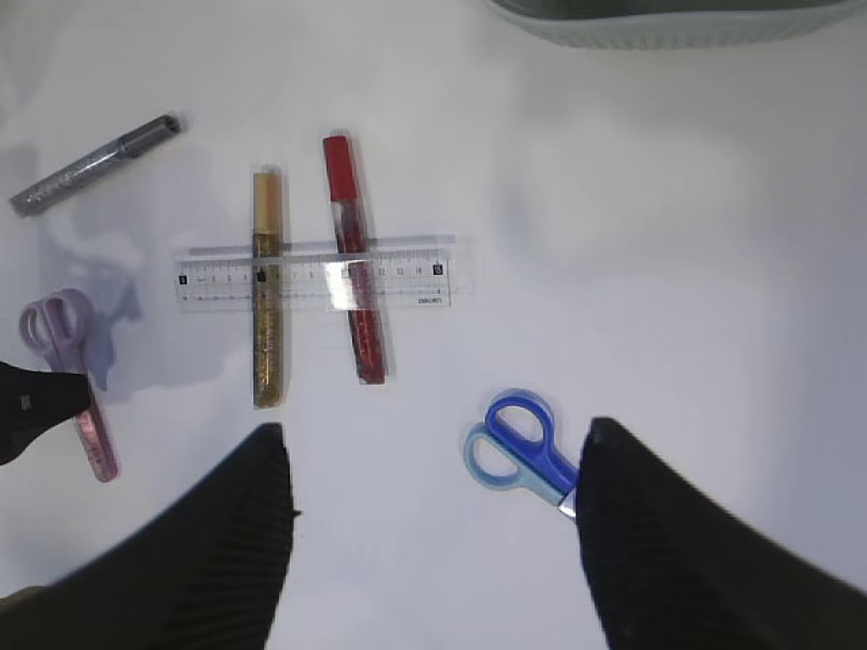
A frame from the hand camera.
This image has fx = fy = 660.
Input: Of the two upright gridlines in a rule-of-thirds overlay, which one, left or right, is more distant from the purple scissors at column 56, row 321?
Output: right
Input: Which side of the photo, top or bottom, should a crop start from so that the purple scissors at column 56, row 321 disappears before the blue scissors at column 543, row 473?
Output: top
Input: Approaching the blue scissors at column 543, row 473 to sweep it apart from the purple scissors at column 56, row 321: come at it from the right or left, in camera terms?
Output: left
